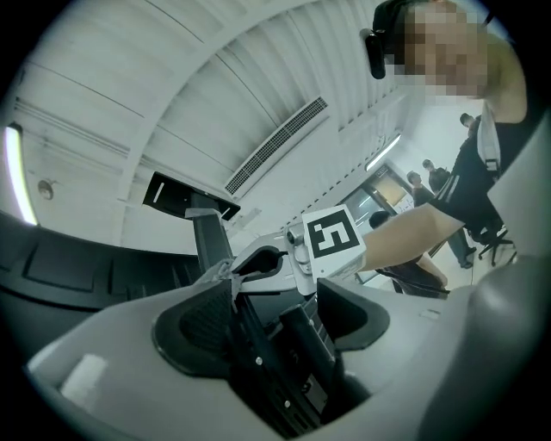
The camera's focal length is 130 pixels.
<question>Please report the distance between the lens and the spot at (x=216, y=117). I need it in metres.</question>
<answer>0.956 m</answer>
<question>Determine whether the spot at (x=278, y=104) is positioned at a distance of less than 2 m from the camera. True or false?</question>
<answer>true</answer>
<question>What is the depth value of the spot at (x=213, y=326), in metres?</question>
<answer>0.061 m</answer>
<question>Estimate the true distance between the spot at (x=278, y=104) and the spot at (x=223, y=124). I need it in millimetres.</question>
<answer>599 mm</answer>
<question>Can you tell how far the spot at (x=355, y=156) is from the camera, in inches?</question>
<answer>99.5 in</answer>
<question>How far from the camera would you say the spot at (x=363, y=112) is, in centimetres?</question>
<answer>155.4 cm</answer>
